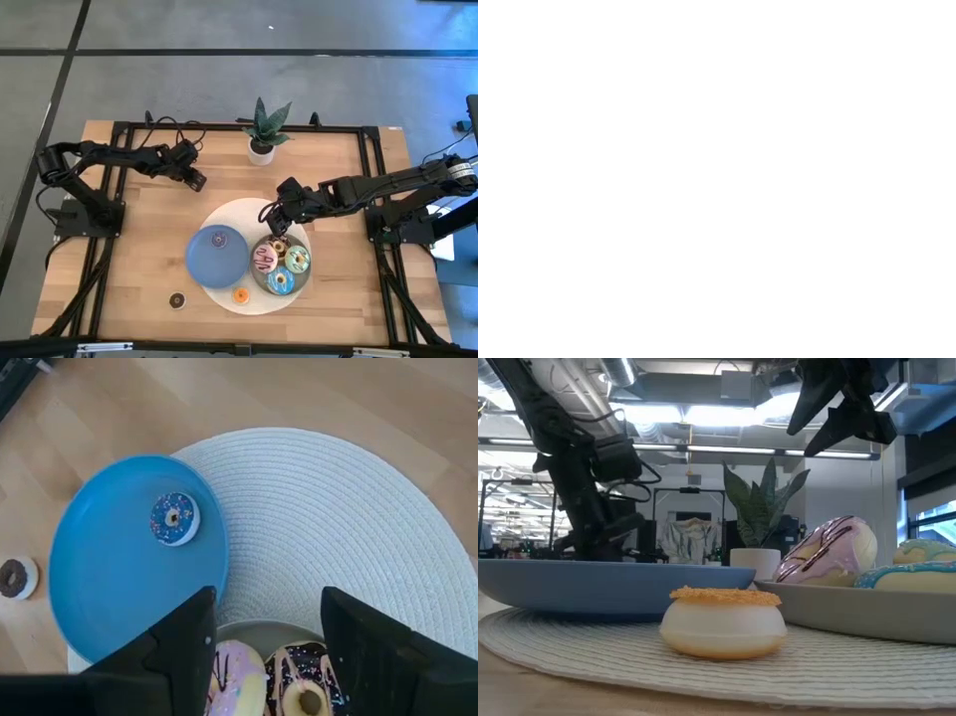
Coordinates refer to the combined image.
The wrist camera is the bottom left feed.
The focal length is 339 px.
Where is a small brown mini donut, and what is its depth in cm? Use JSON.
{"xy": [13, 578], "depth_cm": 39.6}
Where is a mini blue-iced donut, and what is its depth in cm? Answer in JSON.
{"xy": [173, 517], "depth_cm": 31.2}
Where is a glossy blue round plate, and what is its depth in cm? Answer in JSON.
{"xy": [110, 580], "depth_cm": 34.5}
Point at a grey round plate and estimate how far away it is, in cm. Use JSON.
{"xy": [256, 630], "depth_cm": 27.6}
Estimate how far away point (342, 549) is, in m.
0.274
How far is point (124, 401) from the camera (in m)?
0.394
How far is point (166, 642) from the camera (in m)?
0.067
